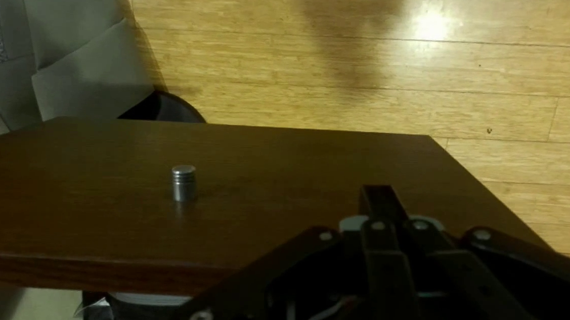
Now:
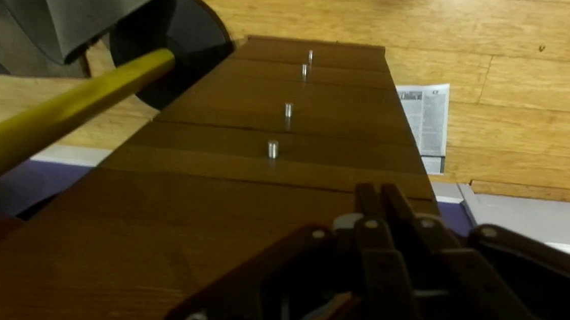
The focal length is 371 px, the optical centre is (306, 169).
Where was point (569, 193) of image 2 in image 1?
hidden
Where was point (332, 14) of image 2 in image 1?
[303, 108]
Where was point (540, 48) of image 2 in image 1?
[488, 131]
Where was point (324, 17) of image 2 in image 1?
[296, 111]
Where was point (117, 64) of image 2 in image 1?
hidden
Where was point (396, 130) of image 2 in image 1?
hidden
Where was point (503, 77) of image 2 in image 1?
[460, 156]
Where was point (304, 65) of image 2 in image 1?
hidden
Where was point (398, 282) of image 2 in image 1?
on the gripper
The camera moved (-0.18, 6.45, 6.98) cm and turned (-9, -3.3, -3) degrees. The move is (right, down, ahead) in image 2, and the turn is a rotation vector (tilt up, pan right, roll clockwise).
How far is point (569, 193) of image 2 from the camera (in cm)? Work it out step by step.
Match in image 1: hidden, so can't triangulate
Estimated depth ≈ 118.3 cm
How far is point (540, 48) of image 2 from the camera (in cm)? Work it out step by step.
Match in image 1: (488, 131)
Lens distortion: small
Without the rotation = (488, 131) rotated by (9, 3.3, 3) degrees = (524, 79)
Parallax in y = 79 − 48 = 31 px
Pixels from centre = 79 − 169 = -90 px
Depth = (focal length × move down − pixels from centre × move ahead) / parallax = (371 × 6.45 − (-90) × 6.98) / 31 = (2392.95 − (-628.2)) / 31 = 3021.15 / 31 = 97.5 cm
